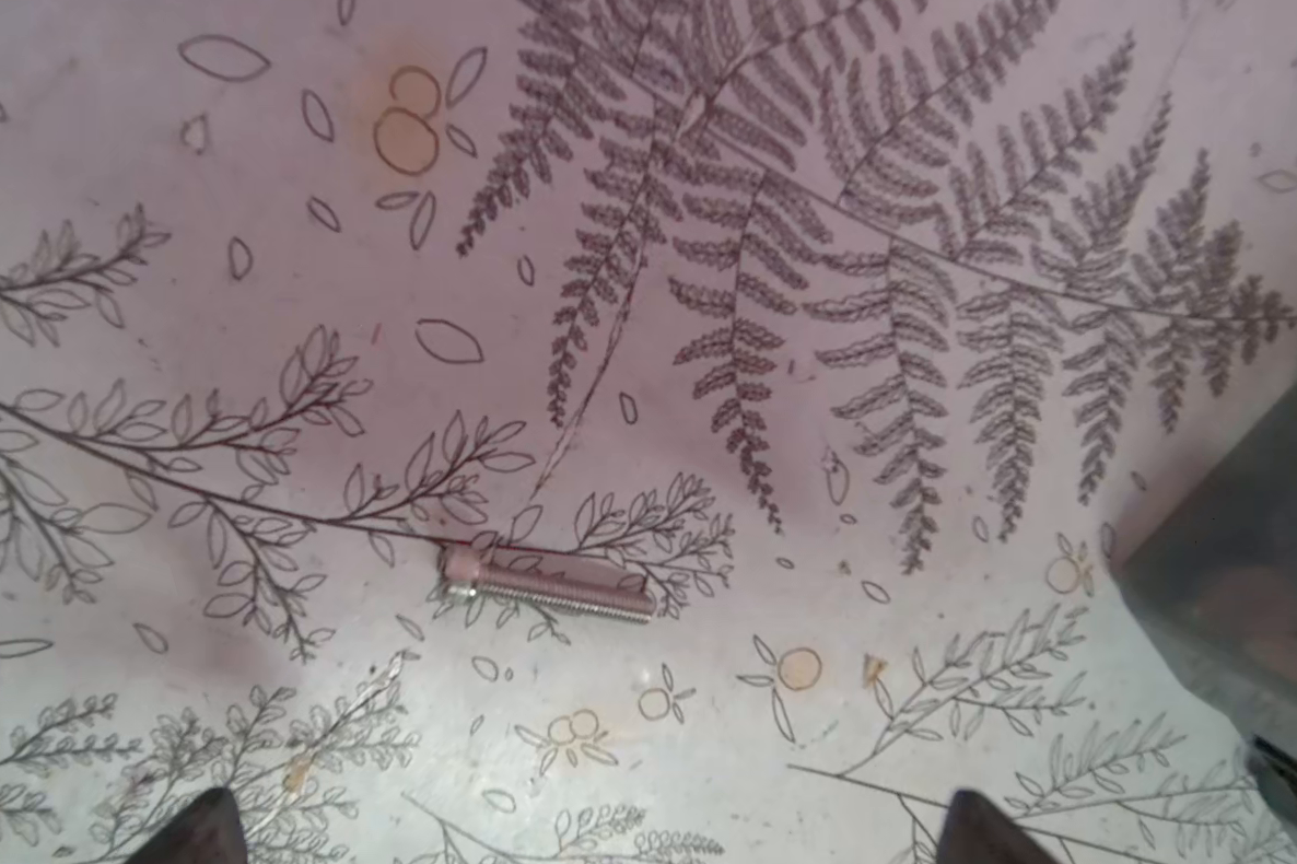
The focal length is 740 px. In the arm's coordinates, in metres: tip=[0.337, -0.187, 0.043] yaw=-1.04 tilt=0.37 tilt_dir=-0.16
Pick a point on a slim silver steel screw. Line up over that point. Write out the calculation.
Slim silver steel screw: pixel (475, 580)
Where the gripper would land: (557, 683)
Gap right in the image ≈ -0.014 m
Gap up in the image ≈ 0.022 m
Image right, in the arm's axes = (cos(yaw), sin(yaw)) = (cos(-1.04), sin(-1.04)) = (0.506, -0.862)
Image up, in the arm's axes = (-sin(yaw), cos(yaw)) = (0.862, 0.506)
Move = gap right · image right + gap up · image up = -0.014 · (0.506, -0.862) + 0.022 · (0.862, 0.506) = (0.012, 0.023) m
New position = tip + move = (0.337, -0.187) + (0.012, 0.023) = (0.349, -0.164) m
Length of the move = √(0.012² + 0.023²) = 0.026 m
Already lined up (within 0.02 m)? 0.026 ≥ 0.02, so no
